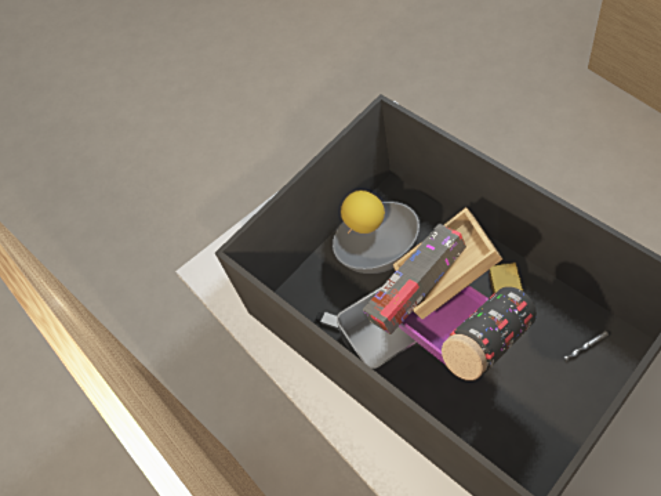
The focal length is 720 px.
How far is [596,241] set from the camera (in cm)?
108.8

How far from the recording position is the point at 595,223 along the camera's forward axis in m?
1.06

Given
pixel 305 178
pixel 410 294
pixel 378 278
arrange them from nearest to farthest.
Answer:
pixel 410 294 → pixel 305 178 → pixel 378 278

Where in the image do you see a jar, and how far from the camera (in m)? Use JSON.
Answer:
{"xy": [489, 333], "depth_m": 0.970}

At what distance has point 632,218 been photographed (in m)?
2.26

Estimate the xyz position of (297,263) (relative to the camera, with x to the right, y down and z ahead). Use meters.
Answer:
(-0.060, 0.028, 1.335)

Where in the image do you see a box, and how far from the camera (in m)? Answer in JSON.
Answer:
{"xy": [414, 278], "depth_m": 1.105}

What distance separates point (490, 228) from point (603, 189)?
121.1cm

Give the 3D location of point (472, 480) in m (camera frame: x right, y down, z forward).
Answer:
(0.201, 0.328, 1.019)

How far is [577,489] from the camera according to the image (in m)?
1.08

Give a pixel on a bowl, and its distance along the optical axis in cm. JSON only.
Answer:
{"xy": [378, 241], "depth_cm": 132.4}

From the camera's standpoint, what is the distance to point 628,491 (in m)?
1.07

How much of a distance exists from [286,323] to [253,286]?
0.274 ft

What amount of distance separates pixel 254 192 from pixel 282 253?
1289mm

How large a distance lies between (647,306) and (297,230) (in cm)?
59.2

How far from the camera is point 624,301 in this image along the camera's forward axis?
115.7 centimetres

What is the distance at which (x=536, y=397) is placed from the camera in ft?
3.81

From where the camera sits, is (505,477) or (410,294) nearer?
(505,477)

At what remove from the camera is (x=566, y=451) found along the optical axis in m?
1.11

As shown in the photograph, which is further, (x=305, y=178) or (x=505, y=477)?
(x=305, y=178)
